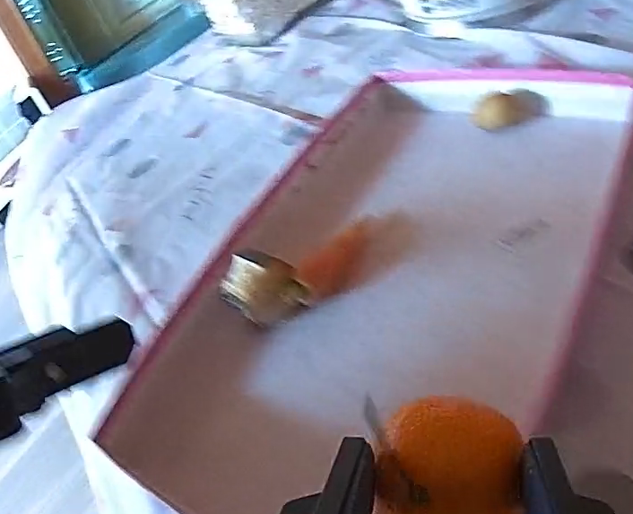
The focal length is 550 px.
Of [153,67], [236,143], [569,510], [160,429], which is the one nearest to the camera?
[569,510]

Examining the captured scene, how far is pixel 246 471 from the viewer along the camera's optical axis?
0.747 feet

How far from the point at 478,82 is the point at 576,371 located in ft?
0.680

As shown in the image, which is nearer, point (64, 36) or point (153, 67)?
point (153, 67)

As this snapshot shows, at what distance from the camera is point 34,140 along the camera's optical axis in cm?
66.6

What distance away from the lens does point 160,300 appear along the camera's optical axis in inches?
13.59

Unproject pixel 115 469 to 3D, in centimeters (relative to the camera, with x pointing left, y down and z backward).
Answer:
(11.4, 10.9, -26.9)

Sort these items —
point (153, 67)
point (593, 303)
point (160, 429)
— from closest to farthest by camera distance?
point (593, 303), point (160, 429), point (153, 67)

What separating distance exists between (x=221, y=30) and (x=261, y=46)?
0.094 m

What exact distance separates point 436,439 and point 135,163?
0.495 metres

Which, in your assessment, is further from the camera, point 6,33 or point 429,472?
point 6,33

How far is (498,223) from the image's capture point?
0.264 m

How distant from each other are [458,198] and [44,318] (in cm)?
36.6

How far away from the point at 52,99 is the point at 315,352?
2555 millimetres

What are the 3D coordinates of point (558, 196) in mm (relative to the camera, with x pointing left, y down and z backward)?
(-122, -33, -261)

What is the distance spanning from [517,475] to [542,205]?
186 mm

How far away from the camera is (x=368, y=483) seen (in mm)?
103

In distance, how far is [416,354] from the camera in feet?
0.761

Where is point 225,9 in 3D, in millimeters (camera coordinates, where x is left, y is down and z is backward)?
(126, -307, -638)

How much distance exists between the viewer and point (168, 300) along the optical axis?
13.51 inches

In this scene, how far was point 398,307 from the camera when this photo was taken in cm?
25.4

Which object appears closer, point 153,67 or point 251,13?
point 251,13

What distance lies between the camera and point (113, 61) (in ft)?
12.595
